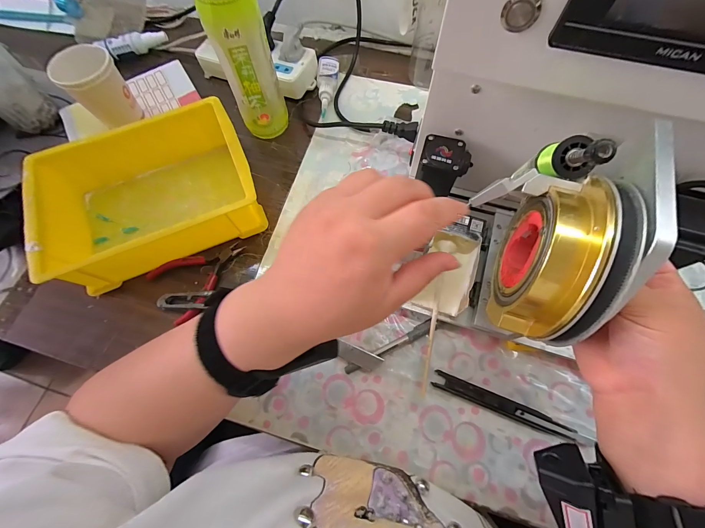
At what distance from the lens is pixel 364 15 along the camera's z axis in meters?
0.474

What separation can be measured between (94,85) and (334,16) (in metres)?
0.358

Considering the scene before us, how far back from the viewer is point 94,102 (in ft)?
1.272

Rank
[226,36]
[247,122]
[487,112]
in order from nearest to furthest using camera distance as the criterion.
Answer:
[487,112], [226,36], [247,122]

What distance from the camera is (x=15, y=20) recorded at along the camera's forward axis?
57.9 cm

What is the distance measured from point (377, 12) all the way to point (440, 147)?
329mm

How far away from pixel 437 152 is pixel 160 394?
317mm

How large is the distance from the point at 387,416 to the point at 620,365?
210mm

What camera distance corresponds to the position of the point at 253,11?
1.062 feet

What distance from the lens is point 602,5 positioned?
16.5cm

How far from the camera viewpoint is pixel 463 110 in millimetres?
299

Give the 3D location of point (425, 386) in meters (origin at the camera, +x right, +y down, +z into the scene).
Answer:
(0.080, 0.134, 0.331)

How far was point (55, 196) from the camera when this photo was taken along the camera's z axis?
37.8 centimetres

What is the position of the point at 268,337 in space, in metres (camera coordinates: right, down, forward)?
(-0.053, 0.047, 0.191)

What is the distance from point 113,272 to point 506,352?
1.504 ft

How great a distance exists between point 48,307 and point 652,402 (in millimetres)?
594

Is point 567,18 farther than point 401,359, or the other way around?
point 401,359

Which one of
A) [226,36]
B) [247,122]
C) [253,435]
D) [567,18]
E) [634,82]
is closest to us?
[567,18]

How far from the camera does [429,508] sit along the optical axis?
10.80 inches

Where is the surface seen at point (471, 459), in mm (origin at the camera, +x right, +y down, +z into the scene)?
(120, 197, 306)

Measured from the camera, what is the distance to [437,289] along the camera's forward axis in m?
0.343

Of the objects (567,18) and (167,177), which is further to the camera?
(167,177)

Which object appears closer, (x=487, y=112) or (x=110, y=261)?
(x=487, y=112)
